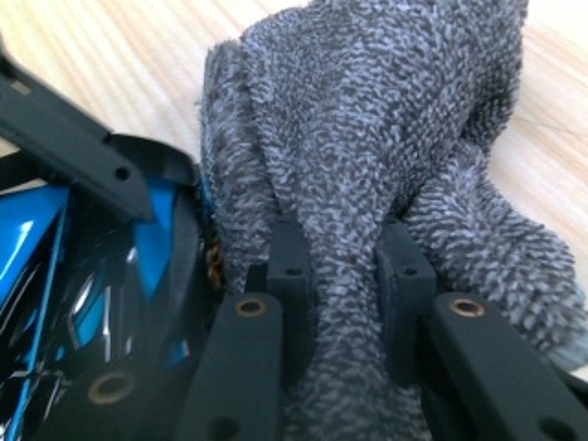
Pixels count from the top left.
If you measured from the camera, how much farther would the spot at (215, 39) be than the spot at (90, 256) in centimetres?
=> about 6.3 centimeters
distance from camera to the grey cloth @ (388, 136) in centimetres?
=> about 7.7 centimeters
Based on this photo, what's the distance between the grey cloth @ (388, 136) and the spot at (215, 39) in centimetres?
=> about 11.5 centimeters
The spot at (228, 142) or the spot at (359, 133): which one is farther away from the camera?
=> the spot at (228, 142)
